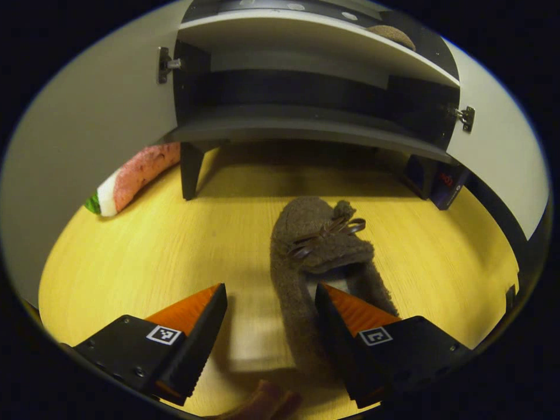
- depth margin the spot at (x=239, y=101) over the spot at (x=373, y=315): 25.4cm
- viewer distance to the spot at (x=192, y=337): 6.7cm
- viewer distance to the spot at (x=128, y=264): 15.7cm
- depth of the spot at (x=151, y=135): 13.3cm
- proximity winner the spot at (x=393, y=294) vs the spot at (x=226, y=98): The spot at (x=393, y=294)
